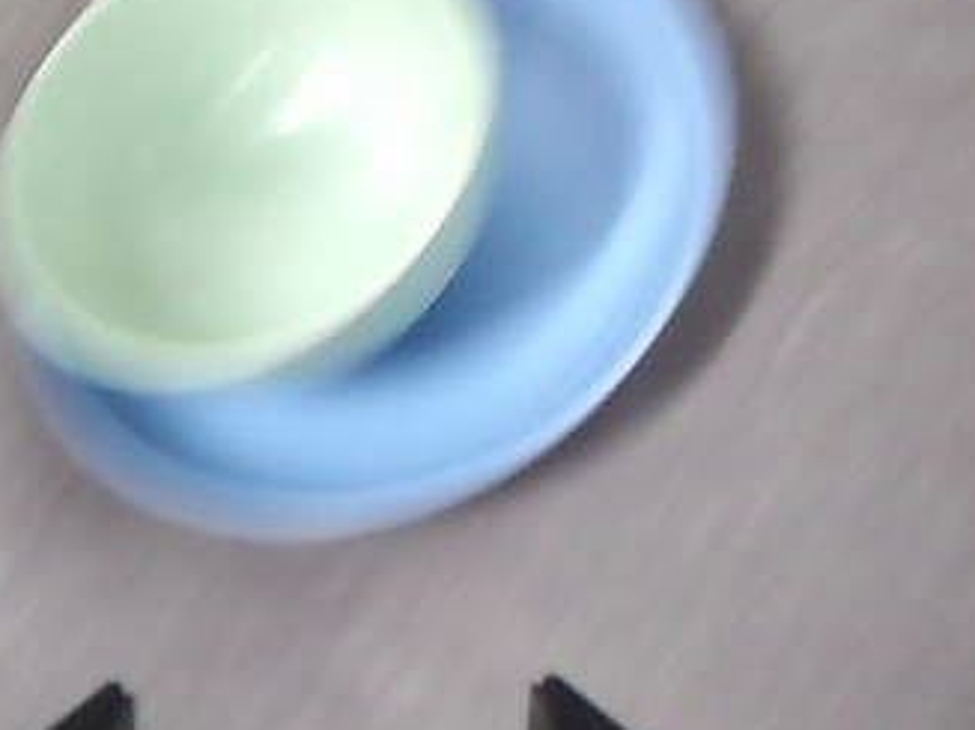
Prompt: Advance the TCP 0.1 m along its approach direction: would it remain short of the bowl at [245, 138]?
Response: Yes.

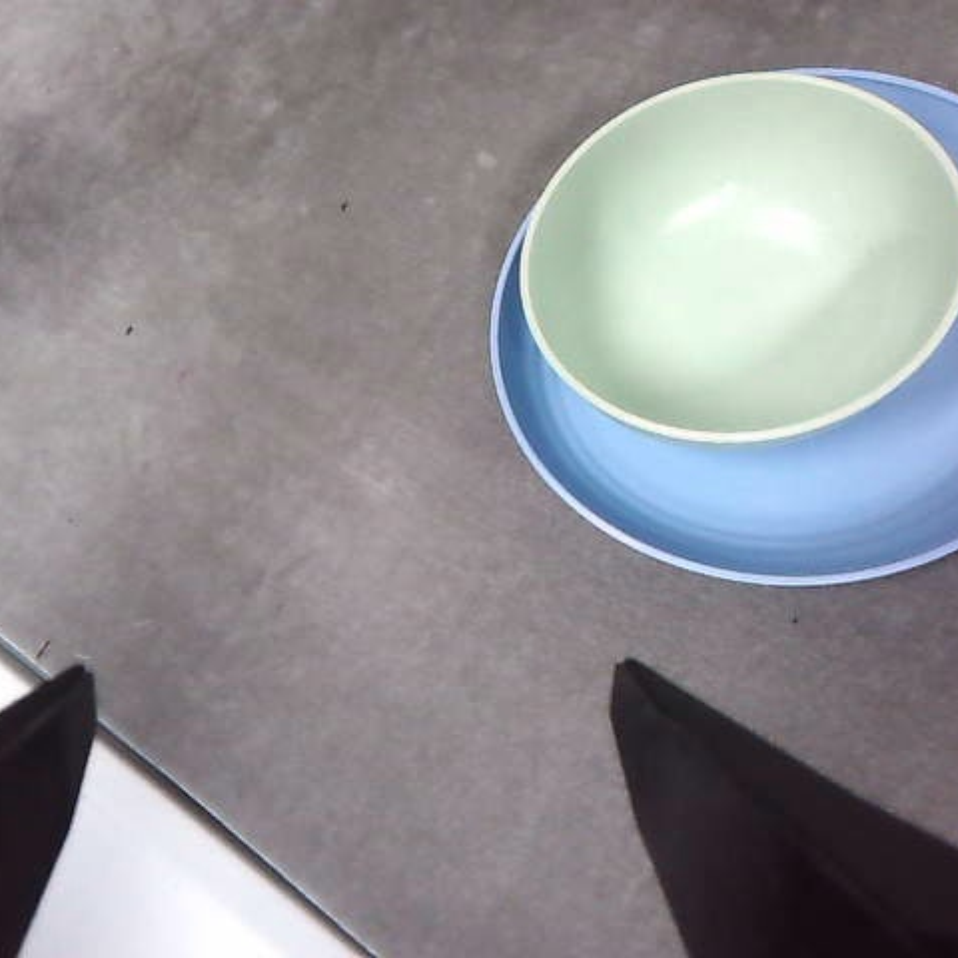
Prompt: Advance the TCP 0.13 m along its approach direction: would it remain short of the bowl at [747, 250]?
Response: Yes.

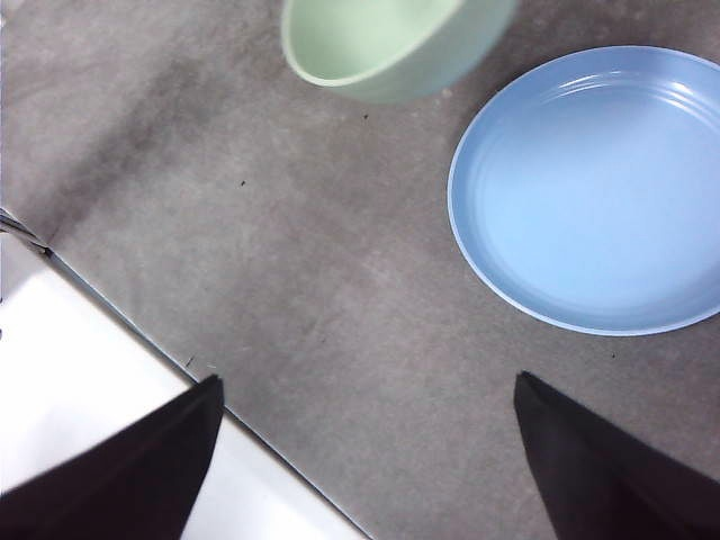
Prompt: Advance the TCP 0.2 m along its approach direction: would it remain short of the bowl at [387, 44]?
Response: Yes.

